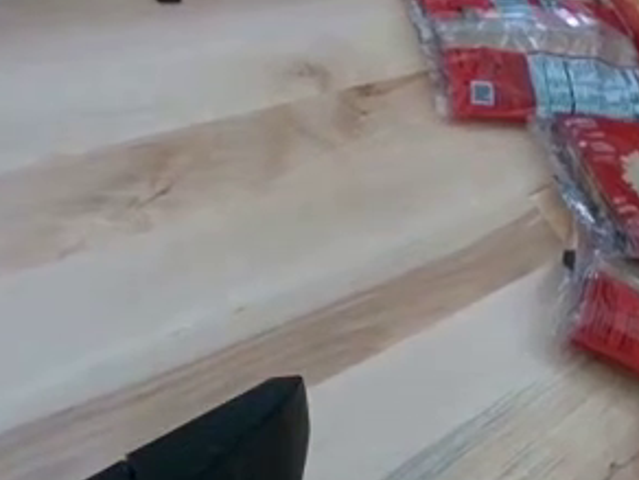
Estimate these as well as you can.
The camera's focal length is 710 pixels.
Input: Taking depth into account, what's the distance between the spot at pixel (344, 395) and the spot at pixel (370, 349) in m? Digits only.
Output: 0.025
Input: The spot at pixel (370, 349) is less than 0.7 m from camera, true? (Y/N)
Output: Y
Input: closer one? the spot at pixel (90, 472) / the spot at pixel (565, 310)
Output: spot at pixel (90, 472)
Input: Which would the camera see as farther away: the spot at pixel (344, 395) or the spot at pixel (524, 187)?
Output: spot at pixel (524, 187)
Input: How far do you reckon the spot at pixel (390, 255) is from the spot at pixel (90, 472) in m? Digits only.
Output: 0.150
